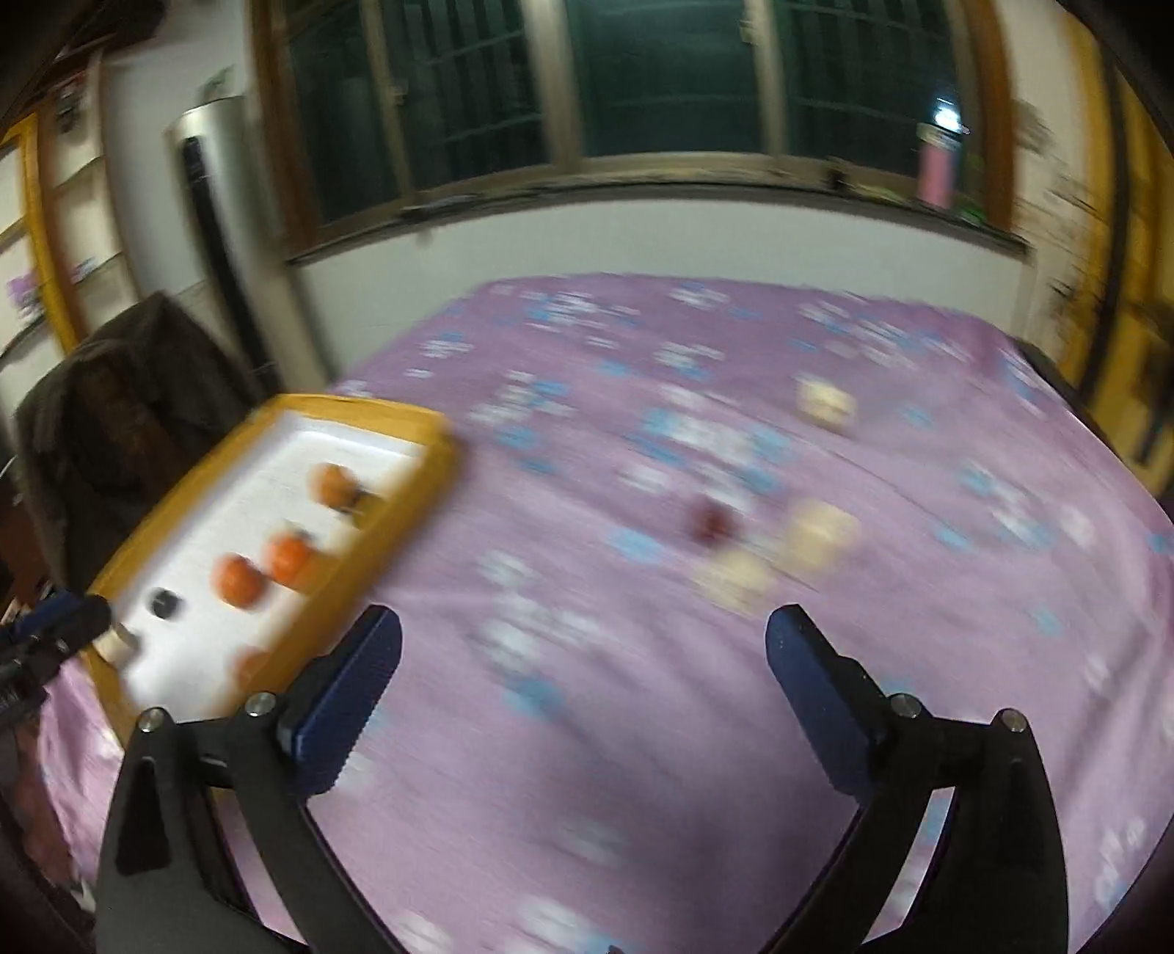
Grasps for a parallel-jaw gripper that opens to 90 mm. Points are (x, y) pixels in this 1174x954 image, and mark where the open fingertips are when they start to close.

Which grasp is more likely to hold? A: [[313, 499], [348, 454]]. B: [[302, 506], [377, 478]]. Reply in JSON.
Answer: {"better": "B", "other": "slips"}

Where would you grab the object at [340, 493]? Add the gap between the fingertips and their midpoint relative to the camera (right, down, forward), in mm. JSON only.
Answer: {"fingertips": [[305, 505], [375, 479]], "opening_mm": 61, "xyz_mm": [-174, 6, 290]}

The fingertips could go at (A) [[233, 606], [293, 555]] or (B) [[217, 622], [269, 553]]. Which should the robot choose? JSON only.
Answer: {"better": "B", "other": "blocked"}

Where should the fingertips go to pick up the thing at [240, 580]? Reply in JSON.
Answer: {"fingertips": [[220, 627], [272, 553]]}

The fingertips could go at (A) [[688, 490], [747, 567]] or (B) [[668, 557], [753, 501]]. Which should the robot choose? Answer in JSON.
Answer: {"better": "A", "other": "slips"}

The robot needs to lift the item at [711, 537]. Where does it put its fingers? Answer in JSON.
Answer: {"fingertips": [[693, 509], [737, 546]]}

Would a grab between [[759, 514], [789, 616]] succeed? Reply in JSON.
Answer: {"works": false, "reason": "slips"}

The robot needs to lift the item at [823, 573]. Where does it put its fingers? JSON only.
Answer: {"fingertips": [[768, 538], [858, 573]]}

